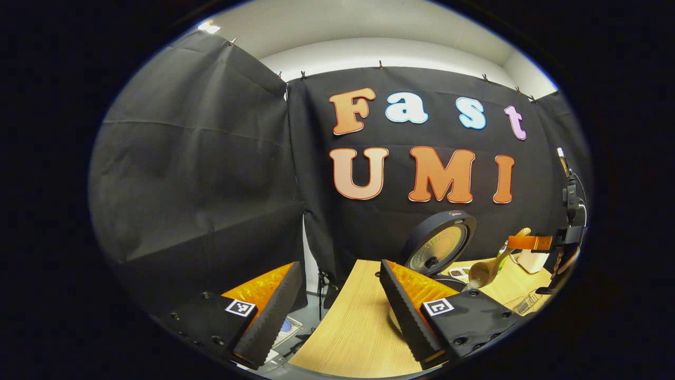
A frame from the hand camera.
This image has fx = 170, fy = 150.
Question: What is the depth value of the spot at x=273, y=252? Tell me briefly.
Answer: The depth is 72.1 cm.

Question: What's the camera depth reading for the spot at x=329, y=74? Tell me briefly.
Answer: 84.8 cm, roughly.

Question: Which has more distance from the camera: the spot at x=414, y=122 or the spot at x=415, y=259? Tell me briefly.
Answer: The spot at x=414, y=122 lies farther out.

